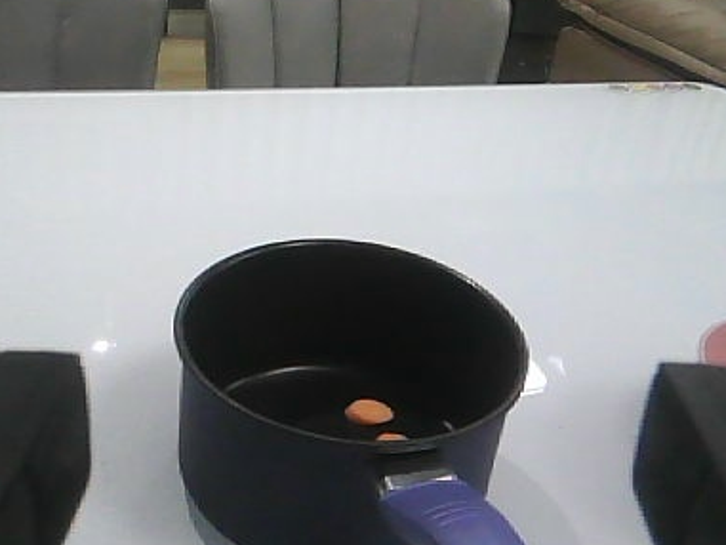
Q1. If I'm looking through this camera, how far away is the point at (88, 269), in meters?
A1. 0.625 meters

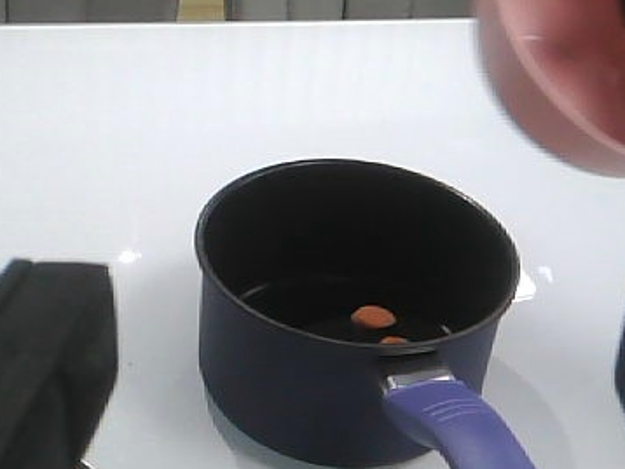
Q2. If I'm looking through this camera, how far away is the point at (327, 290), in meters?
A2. 0.550 meters

